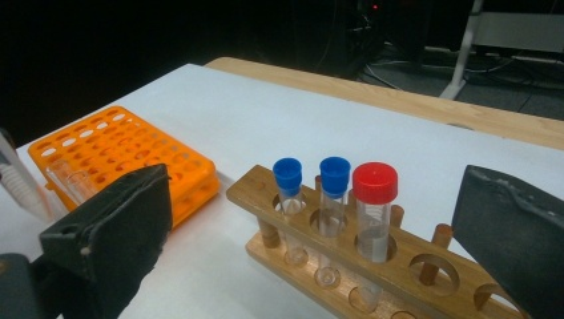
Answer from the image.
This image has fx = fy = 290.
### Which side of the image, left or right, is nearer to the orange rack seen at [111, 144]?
left

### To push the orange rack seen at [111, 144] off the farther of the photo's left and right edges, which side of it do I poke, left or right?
left

